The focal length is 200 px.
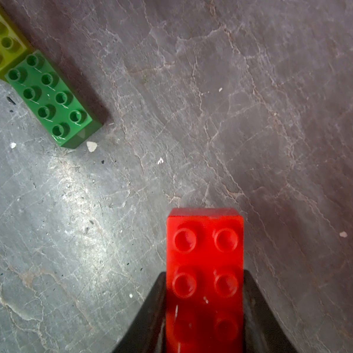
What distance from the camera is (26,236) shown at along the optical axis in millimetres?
185

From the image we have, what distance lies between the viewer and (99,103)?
7.06 inches

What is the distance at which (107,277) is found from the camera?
0.183 m

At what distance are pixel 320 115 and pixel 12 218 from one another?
284 millimetres

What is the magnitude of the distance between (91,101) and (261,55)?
0.155m

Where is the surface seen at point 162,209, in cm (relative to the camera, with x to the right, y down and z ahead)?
(-1.0, 2.7, 17.9)

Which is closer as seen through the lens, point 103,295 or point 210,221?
point 210,221

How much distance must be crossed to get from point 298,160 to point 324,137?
1.25 inches

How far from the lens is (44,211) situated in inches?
7.25

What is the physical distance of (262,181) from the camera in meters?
0.173

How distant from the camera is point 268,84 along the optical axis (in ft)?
0.559

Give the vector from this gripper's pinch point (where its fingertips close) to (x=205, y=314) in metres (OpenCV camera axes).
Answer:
(-0.001, 0.002, -0.017)

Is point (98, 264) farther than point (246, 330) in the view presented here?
Yes

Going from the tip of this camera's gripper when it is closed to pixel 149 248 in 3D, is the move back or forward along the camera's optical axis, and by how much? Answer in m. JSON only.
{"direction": "forward", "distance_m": 0.085}

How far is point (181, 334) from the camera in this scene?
7.7 cm

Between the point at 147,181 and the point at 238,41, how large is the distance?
14.2 cm

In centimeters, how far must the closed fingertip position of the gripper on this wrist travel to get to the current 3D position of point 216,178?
9.6

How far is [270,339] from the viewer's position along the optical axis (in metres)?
0.055

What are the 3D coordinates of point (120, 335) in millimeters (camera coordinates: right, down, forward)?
(-47, 130, 184)

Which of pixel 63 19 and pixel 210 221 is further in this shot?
pixel 63 19

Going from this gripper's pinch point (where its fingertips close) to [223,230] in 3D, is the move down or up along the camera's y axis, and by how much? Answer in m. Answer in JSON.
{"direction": "up", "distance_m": 0.028}

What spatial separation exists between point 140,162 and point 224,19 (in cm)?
14.0

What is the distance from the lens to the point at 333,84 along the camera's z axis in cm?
16.7

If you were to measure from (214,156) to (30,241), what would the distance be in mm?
171

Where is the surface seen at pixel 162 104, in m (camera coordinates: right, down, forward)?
(-0.011, -0.059, 0.176)
